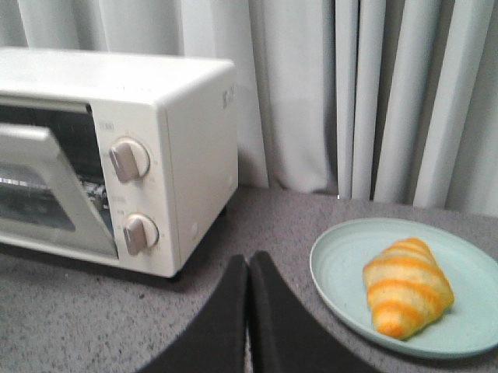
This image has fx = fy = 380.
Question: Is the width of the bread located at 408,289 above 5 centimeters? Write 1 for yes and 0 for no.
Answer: 1

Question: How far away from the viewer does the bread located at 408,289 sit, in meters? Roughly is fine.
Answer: about 0.35 meters

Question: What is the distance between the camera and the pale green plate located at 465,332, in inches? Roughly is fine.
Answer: about 14 inches

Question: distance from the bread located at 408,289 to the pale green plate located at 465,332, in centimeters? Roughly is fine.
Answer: about 7 centimeters

